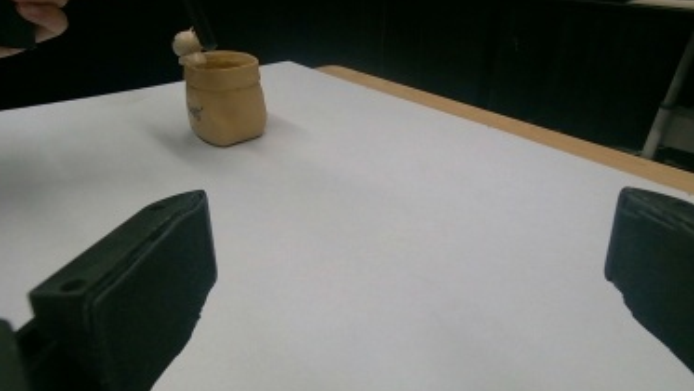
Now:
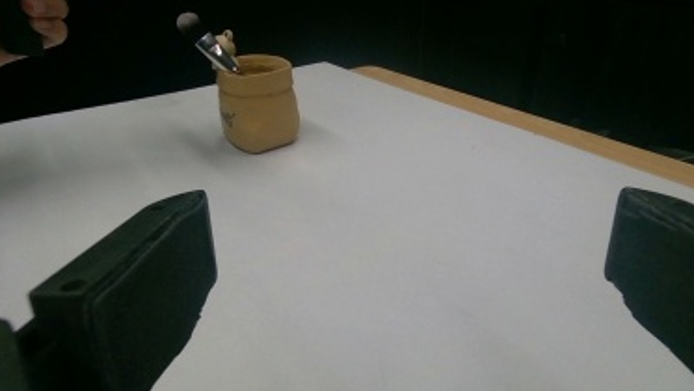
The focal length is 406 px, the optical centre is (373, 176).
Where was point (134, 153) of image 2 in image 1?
[100, 147]
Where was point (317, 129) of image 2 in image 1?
[283, 124]
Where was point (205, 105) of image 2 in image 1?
[171, 101]
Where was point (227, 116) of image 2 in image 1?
[195, 110]
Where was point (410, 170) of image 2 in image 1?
[374, 161]
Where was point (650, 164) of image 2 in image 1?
[589, 154]
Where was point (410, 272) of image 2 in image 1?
[375, 251]
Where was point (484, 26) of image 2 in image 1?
[443, 28]
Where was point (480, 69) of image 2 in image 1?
[440, 69]
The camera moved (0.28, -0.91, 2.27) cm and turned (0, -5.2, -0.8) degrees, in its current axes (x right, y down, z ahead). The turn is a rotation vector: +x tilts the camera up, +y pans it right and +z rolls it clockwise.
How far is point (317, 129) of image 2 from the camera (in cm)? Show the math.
Match in image 1: (283, 124)
Lens distortion: small
Without the rotation = (283, 124) rotated by (0, 5.2, 0.8) degrees = (322, 124)
Shift in x = 322 - 317 = 5 px, too small to triangulate
Estimated depth: about 44.9 cm
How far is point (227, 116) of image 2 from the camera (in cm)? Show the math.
Match in image 1: (195, 110)
Lens distortion: small
Without the rotation = (195, 110) rotated by (0, 5.2, 0.8) degrees = (238, 110)
Shift in x = 238 - 227 = 11 px
Pixels from centre = 238 - 373 = -135 px
Depth = (focal length * move right - pixels from centre * move ahead) / shift = (406 * 0.28 - (-135) * 2.27) / 11 = (113.68 - (-306.45)) / 11 = 420.13 / 11 = 38.2 cm
